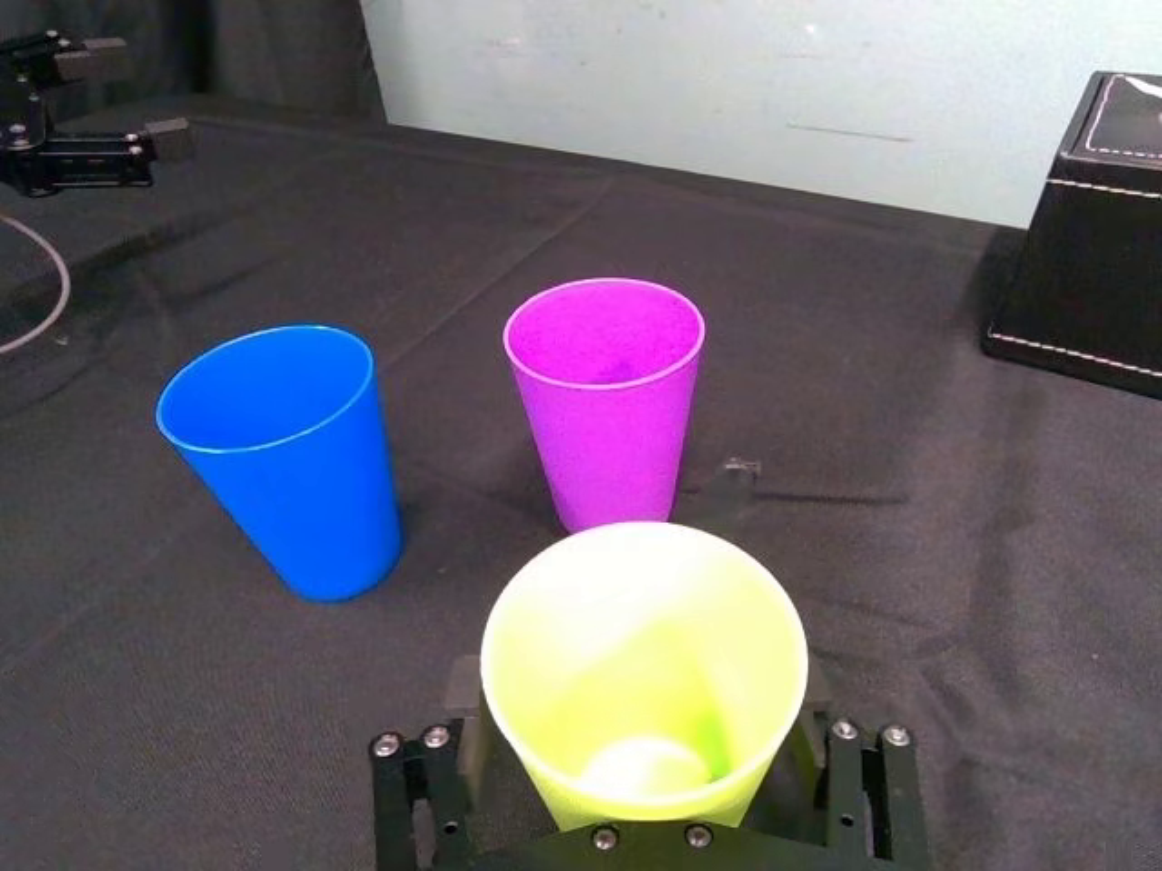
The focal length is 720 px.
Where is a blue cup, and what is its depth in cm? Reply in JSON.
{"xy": [273, 416], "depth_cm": 25.1}
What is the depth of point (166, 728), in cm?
22.2
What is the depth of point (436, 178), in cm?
54.7
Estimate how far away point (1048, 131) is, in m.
0.610
